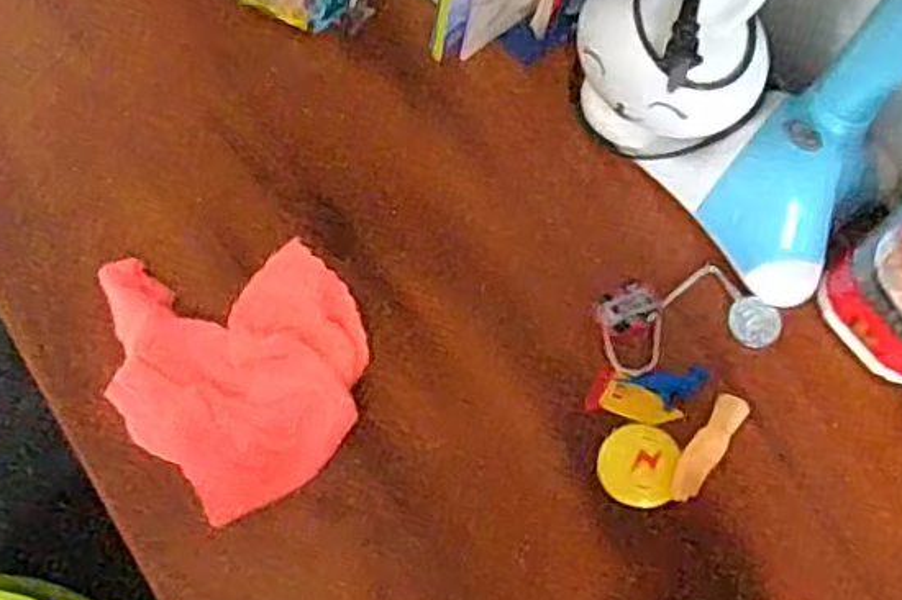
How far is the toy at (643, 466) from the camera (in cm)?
58.2
